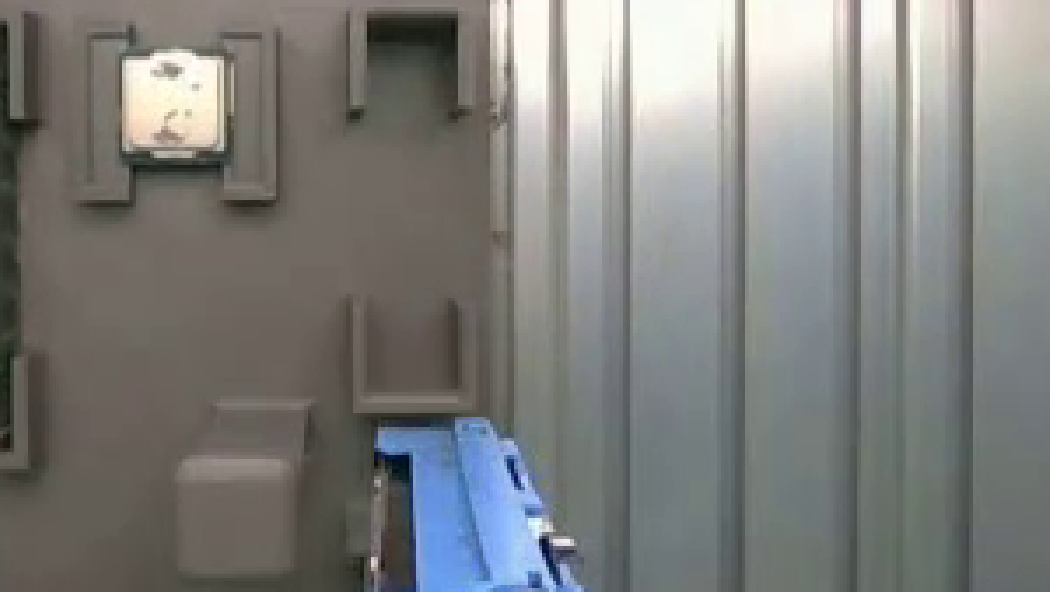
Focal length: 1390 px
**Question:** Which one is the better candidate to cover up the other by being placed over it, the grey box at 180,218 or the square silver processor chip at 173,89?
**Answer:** the grey box

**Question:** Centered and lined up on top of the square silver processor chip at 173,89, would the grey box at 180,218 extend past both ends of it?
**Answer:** yes

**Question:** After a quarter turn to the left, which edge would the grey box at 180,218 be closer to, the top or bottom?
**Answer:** bottom

